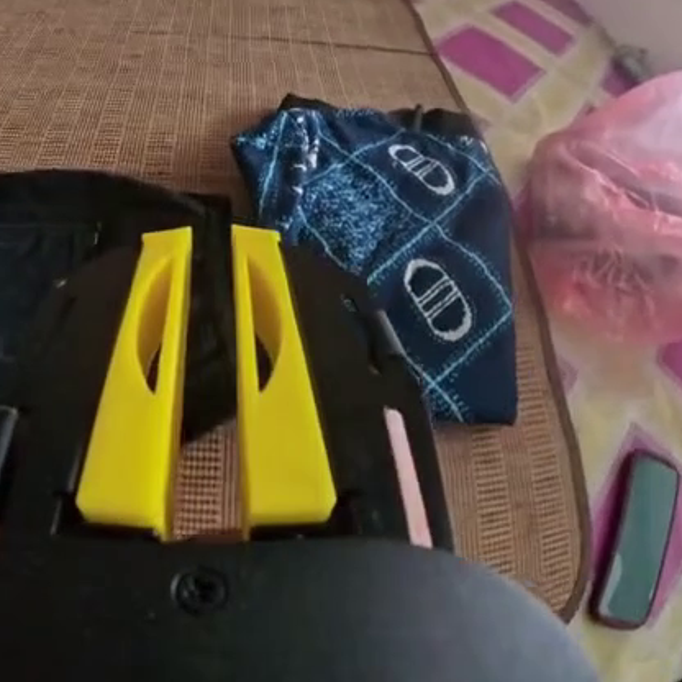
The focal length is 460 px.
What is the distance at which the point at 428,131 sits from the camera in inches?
19.87

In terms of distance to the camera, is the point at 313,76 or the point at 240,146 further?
the point at 313,76

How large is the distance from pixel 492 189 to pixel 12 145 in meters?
0.549

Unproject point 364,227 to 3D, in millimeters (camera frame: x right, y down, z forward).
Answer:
(23, -99, 407)

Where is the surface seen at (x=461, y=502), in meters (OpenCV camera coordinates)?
(0.110, 0.144, 0.409)

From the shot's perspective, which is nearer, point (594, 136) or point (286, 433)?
point (286, 433)

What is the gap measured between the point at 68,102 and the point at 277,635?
0.599 m

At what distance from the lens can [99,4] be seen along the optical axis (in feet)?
1.743

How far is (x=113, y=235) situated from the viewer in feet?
1.197

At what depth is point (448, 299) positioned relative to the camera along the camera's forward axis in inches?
16.62

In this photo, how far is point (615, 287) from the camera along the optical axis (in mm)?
475

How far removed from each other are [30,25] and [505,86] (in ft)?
2.605

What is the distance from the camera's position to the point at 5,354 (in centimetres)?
27.6

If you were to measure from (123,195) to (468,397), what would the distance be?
14.18 inches

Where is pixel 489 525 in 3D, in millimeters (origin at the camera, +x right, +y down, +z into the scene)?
(138, 167, 409)

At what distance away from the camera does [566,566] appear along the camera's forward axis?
41.6cm

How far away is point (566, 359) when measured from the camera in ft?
1.638

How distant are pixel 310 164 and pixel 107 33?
1.378ft

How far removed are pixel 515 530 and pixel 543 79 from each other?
0.741 meters

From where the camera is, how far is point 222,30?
0.565 metres

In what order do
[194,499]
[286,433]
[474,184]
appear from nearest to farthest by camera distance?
[286,433] → [194,499] → [474,184]

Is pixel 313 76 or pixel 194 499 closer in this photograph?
pixel 194 499

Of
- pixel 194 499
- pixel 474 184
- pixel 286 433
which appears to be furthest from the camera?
pixel 474 184
